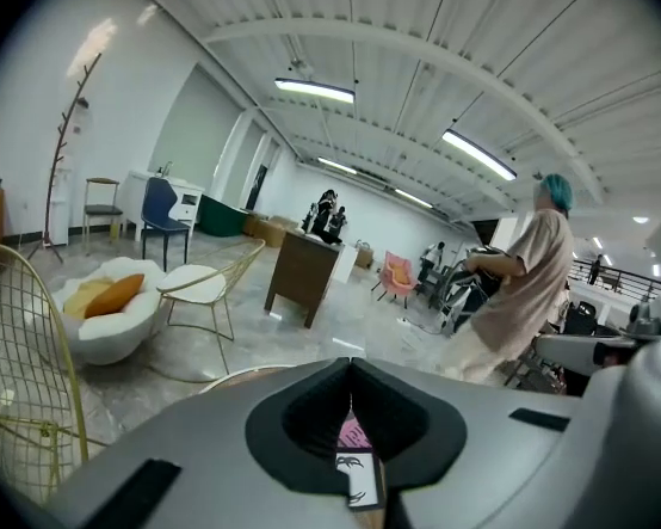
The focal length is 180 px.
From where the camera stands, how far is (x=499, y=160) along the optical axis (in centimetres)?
154.7

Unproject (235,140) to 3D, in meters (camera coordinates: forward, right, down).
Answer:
(3.088, -1.968, -2.520)

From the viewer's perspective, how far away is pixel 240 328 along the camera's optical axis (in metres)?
1.225

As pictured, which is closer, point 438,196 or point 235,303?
point 235,303

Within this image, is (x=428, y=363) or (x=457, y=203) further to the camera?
(x=457, y=203)

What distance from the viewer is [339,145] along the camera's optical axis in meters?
4.043

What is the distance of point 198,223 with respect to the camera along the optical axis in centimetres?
304.2

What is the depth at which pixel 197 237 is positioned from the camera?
270.1 centimetres

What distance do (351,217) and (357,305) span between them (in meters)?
3.175

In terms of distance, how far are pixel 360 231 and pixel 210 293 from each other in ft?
15.243

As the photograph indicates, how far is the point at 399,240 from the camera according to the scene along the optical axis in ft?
16.098

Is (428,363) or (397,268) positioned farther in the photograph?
(397,268)

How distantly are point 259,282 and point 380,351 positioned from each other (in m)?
1.515

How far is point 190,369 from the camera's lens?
75.6 centimetres

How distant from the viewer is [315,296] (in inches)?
58.27

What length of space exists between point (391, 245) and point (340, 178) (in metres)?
2.396

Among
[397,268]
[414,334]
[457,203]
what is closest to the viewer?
[414,334]

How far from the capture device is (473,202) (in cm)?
353.8

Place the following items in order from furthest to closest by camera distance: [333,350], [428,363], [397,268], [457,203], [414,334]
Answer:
[457,203] → [397,268] → [414,334] → [428,363] → [333,350]

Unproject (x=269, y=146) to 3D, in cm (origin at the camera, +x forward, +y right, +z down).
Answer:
(427.5, -168.5, -315.4)

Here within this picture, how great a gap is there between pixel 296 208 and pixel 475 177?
447.7 cm

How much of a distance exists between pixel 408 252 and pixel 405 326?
3.163 meters

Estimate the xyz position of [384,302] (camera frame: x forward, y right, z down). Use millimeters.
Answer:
(2980, 932, 663)
